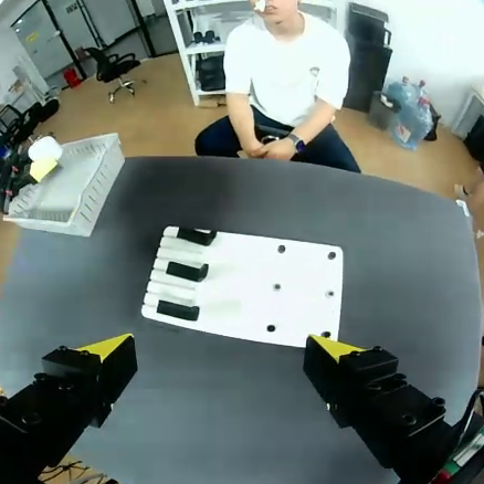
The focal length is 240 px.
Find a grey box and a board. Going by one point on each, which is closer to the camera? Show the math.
Grey box: pixel (69, 181), depth ≈ 51.8 cm
Board: pixel (252, 294), depth ≈ 33.6 cm
Depths: 33.6 < 51.8
Closer: board
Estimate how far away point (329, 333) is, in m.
0.30
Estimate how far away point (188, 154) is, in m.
1.53
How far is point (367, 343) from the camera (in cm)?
28.8
